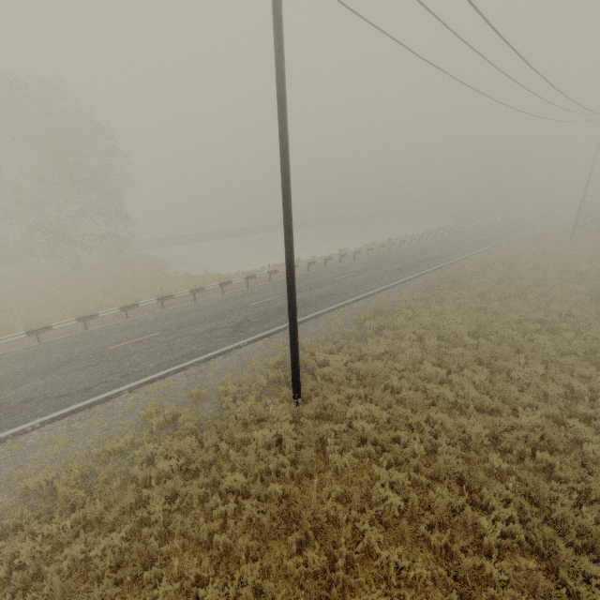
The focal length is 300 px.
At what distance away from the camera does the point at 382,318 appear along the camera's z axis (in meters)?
14.5

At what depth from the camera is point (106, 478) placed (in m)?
7.44

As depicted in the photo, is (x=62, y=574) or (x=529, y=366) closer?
(x=62, y=574)

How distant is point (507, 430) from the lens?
830cm

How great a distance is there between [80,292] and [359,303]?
69.0ft

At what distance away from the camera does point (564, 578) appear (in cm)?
512

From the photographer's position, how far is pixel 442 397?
31.9 ft

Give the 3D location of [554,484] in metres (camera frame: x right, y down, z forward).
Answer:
(5.58, 4.04, 6.58)

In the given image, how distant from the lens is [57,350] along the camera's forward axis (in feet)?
44.7

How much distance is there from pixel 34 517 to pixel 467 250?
34.0m

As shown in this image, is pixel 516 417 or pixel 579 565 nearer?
pixel 579 565

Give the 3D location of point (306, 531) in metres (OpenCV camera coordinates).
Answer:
(0.12, 4.64, 6.02)

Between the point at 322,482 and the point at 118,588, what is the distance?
420 cm

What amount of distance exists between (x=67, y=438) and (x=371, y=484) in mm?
8502

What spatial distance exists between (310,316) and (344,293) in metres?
4.02

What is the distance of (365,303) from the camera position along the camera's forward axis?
59.4 feet

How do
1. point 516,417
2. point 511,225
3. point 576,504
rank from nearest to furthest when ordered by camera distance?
point 576,504
point 516,417
point 511,225

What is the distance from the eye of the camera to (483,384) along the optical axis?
10.0 meters

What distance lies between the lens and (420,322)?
48.9 ft

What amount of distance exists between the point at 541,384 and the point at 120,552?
12.3 m

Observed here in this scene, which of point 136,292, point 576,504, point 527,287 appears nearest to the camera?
point 576,504

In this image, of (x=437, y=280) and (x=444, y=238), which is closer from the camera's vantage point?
(x=437, y=280)
